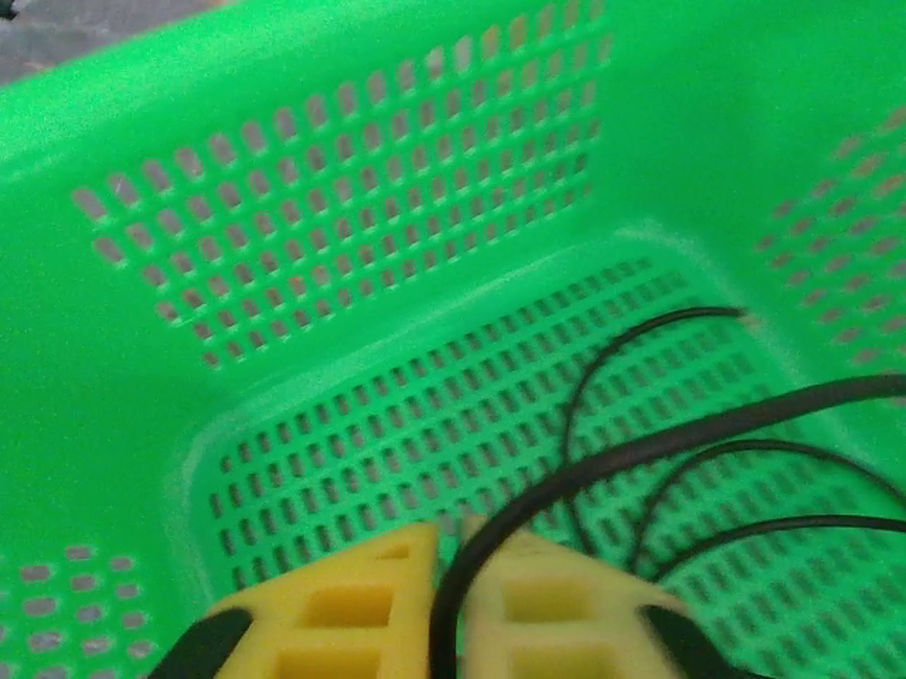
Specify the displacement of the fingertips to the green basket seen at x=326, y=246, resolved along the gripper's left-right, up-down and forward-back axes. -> left 0.035 metres, up 0.029 metres, forward 0.078 metres
